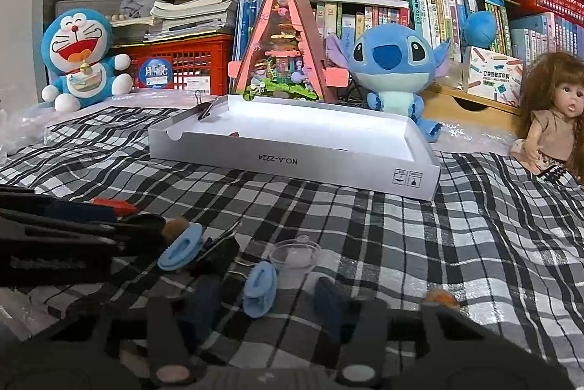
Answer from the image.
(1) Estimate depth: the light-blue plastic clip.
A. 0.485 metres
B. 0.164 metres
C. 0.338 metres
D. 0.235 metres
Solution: B
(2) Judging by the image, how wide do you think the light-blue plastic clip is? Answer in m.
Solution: 0.018 metres
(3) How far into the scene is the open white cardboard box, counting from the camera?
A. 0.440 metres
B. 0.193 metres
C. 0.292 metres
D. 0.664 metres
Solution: C
